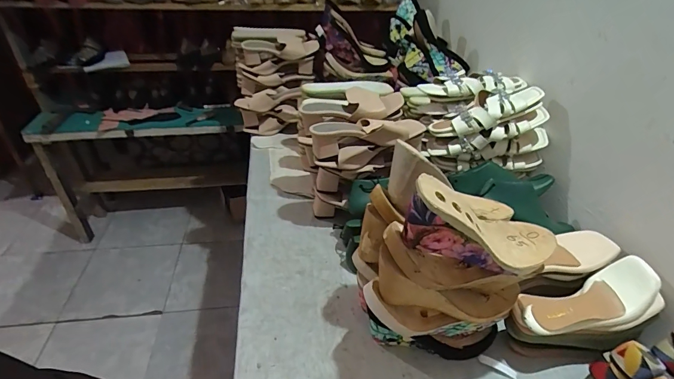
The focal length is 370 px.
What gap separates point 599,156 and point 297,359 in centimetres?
65.4

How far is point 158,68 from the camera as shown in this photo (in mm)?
1436

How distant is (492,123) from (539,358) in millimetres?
449

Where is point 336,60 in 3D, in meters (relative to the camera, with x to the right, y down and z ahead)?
(-0.003, -0.389, 1.131)

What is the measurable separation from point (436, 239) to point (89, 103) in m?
1.577

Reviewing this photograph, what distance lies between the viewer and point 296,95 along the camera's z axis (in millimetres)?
1150

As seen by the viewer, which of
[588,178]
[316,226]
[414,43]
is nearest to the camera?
[588,178]

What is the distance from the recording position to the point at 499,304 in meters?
0.571

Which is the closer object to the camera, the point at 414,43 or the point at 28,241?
the point at 414,43

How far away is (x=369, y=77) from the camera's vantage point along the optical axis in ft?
3.697

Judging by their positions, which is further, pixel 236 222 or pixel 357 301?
pixel 236 222

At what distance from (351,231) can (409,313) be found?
23.1 centimetres

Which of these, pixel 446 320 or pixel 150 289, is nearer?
pixel 446 320

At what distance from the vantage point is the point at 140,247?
71.01 inches

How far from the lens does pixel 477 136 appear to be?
795 millimetres

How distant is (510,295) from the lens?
58.1cm

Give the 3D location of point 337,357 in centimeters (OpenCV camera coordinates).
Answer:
(0.1, 27.7, 61.9)

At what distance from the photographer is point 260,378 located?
0.577m

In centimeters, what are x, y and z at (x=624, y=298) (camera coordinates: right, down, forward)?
(45.6, 17.3, 59.3)

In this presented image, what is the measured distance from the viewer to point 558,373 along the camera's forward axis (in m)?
0.606

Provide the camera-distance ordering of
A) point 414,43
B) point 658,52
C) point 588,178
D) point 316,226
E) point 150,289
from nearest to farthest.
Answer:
point 658,52
point 588,178
point 316,226
point 414,43
point 150,289

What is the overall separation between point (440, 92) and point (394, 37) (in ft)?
1.601

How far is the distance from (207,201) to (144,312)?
628 millimetres
